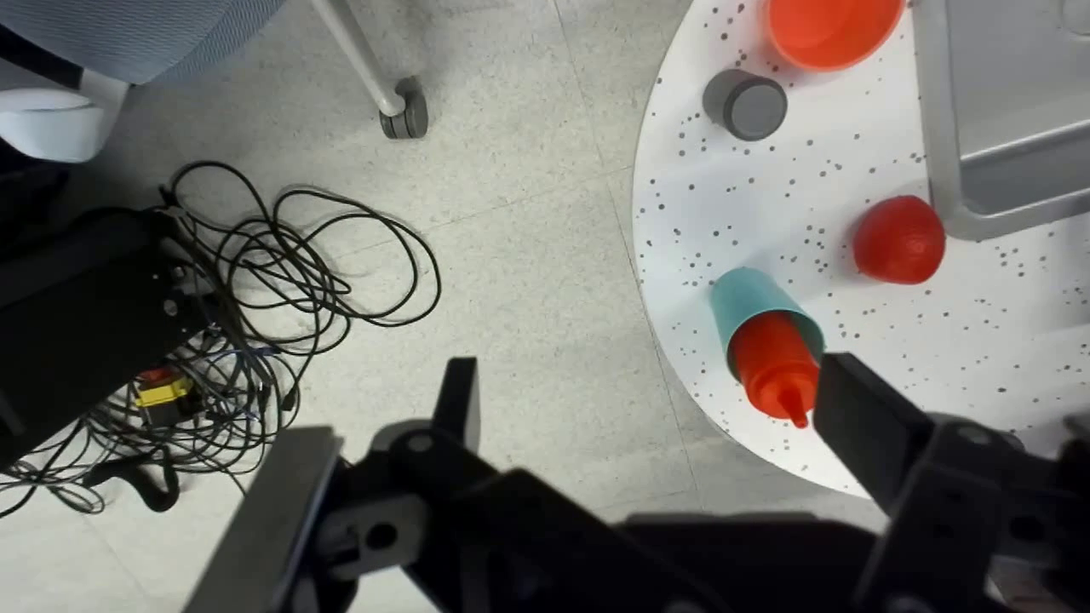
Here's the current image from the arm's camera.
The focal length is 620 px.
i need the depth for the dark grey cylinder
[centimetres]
It's roughly 27.3 centimeters from the lens.
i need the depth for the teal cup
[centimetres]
It's roughly 33.0 centimeters from the lens.
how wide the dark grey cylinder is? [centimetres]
2.6 centimeters wide.
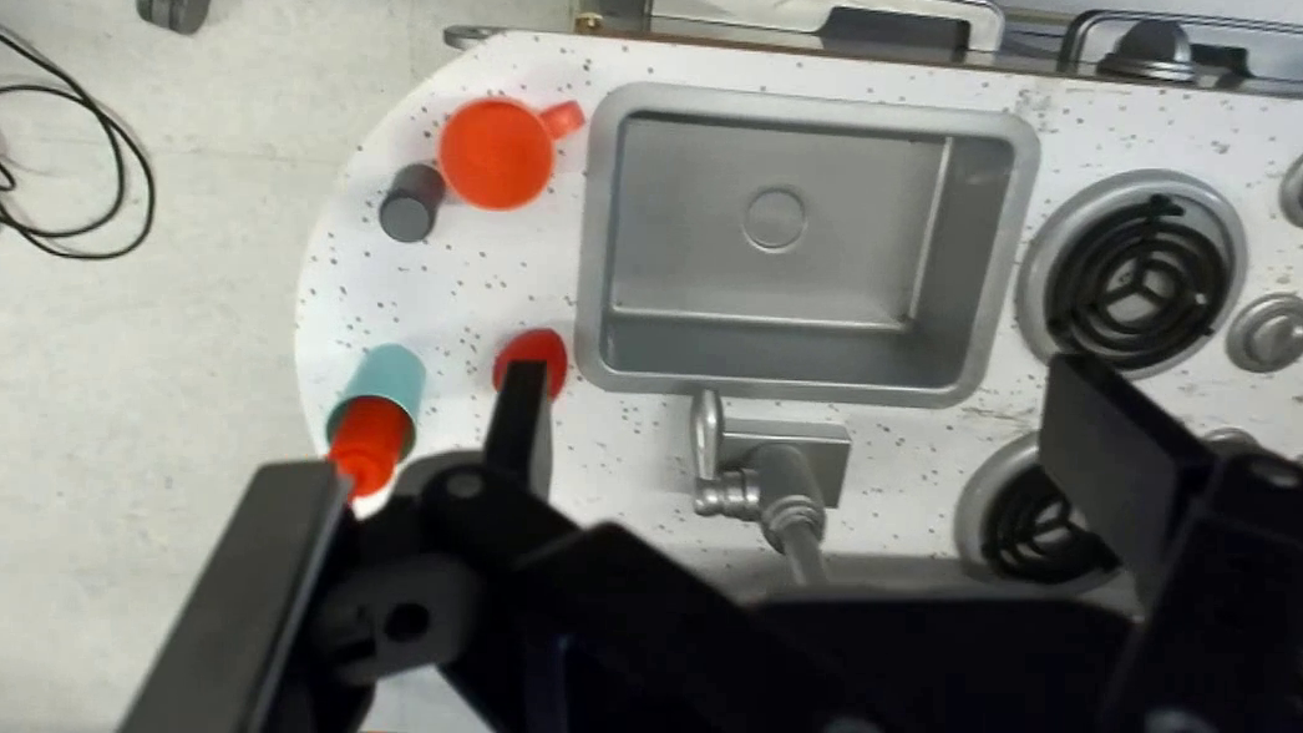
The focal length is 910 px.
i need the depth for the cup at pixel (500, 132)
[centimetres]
It's roughly 44.7 centimeters from the lens.
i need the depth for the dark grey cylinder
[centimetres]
It's roughly 44.5 centimeters from the lens.
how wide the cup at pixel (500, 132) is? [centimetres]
5.6 centimeters wide.
